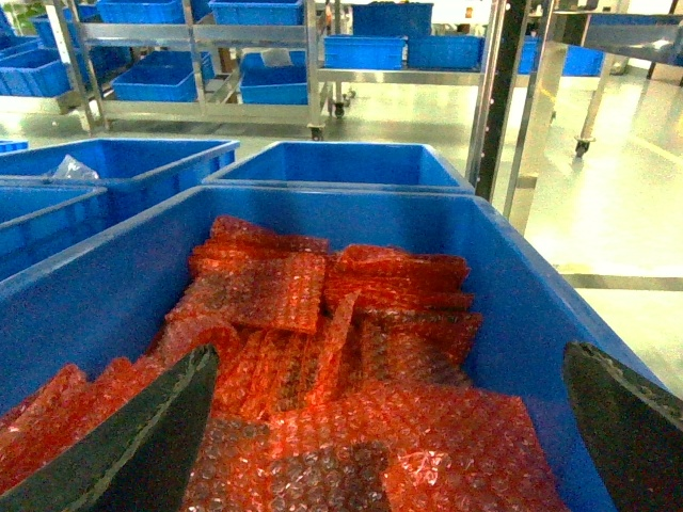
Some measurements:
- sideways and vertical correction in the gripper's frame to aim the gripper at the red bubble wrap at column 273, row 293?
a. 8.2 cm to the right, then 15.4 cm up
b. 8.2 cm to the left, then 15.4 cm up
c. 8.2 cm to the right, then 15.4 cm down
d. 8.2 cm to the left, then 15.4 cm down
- d. 8.2 cm to the left, then 15.4 cm down
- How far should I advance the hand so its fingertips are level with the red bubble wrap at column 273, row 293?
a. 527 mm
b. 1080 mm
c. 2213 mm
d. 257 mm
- d. 257 mm
